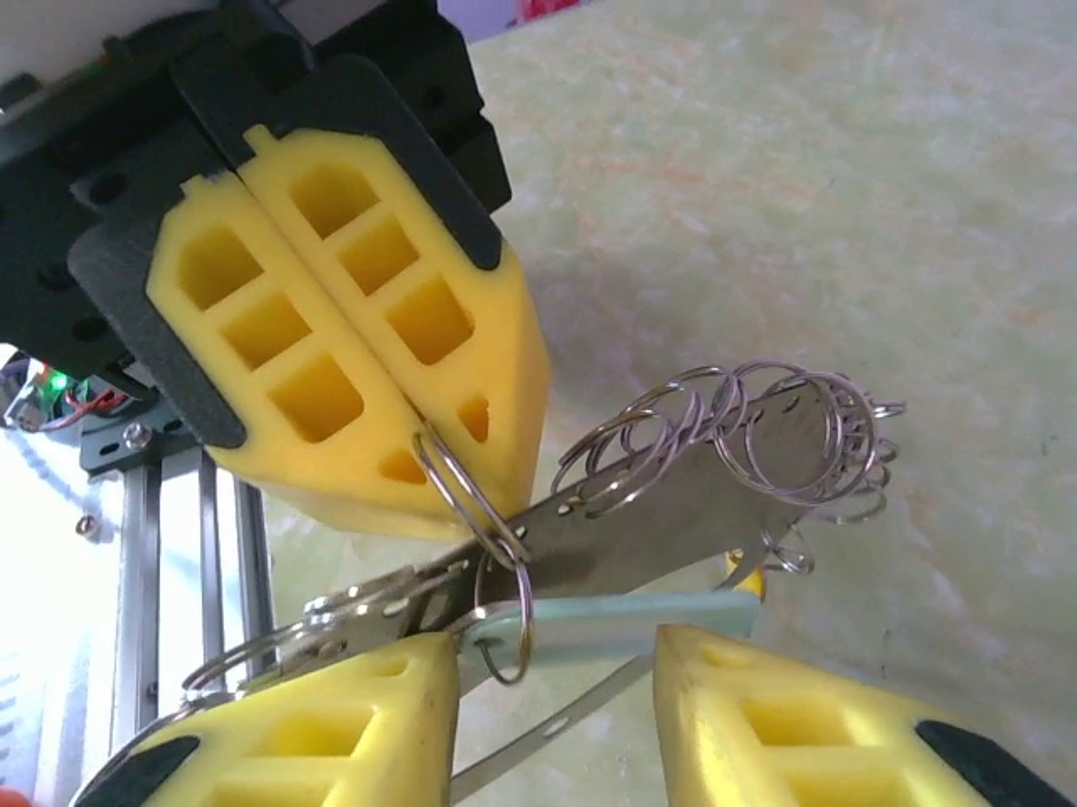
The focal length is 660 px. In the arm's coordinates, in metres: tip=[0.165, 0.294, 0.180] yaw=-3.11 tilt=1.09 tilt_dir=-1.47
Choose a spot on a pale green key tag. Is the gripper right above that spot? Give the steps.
Pale green key tag: at (641, 611)
Where the gripper would land: (556, 663)
Offset right in the picture ≈ 0.012 m
Offset up in the picture ≈ 0.008 m
Picture right, in the arm's axes = (cos(yaw), sin(yaw)) = (cos(-3.11), sin(-3.11)) = (-1.000, -0.032)
Picture up, in the arm's axes = (-sin(yaw), cos(yaw)) = (0.032, -1.000)
Move = offset right × picture right + offset up × picture up = 0.012 × (-1.000, -0.032) + 0.008 × (0.032, -1.000) = (-0.012, -0.008) m
Goal = tip + move = (0.165, 0.294) + (-0.012, -0.008) = (0.153, 0.286) m
Distance to move = √((-0.012)² + (-0.008)²) = 0.014 m
Lined up (within 0.02 m)? 0.014 < 0.02, so yes
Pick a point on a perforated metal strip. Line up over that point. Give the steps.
Perforated metal strip: at (673, 522)
Where the gripper would land: (556, 663)
Offset right in the picture ≈ 0.020 m
Offset up in the picture ≈ 0.022 m
Picture right, in the arm's axes = (cos(yaw), sin(yaw)) = (cos(-3.11), sin(-3.11)) = (-1.000, -0.032)
Picture up, in the arm's axes = (-sin(yaw), cos(yaw)) = (0.032, -1.000)
Move = offset right × picture right + offset up × picture up = 0.020 × (-1.000, -0.032) + 0.022 × (0.032, -1.000) = (-0.019, -0.023) m
Goal = tip + move = (0.165, 0.294) + (-0.019, -0.023) = (0.146, 0.271) m
Distance to move = √((-0.019)² + (-0.023)²) = 0.030 m
Lined up before the move (within 0.02 m)? 0.030 ≥ 0.02, so no
